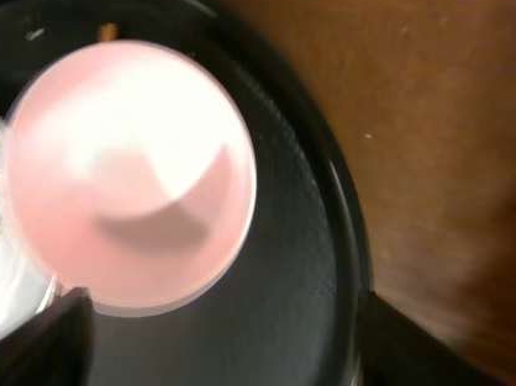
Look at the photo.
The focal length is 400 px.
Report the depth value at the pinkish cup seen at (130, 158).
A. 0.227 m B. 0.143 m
A. 0.227 m
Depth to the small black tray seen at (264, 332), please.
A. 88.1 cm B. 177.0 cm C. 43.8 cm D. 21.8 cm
D. 21.8 cm
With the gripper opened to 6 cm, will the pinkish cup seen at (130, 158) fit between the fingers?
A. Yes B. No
B. No
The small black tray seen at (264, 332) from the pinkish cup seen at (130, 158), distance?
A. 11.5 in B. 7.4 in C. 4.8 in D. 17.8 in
C. 4.8 in
